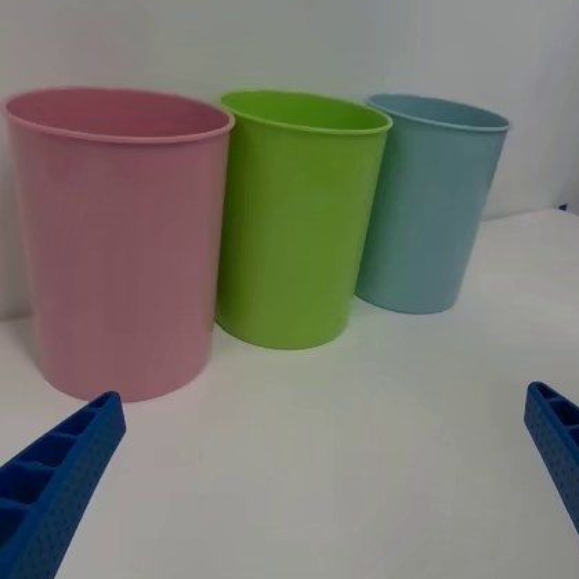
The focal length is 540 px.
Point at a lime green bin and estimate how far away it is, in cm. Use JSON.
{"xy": [300, 190], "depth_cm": 46.6}
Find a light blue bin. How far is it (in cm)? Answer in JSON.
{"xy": [435, 174], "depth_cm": 55.9}
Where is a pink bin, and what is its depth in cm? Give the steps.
Pixel: (120, 224)
Edges: (24, 239), (219, 250)
Apparent span = √((219 − 24)² + (250 − 239)²) = 195 px
True span ≈ 14.3 cm
Distance from the camera = focal length × true span / apparent span = 540 × 14.3 / 195 = 39.6 cm
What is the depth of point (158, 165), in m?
0.37
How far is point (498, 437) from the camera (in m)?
0.46
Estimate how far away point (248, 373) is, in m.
0.49
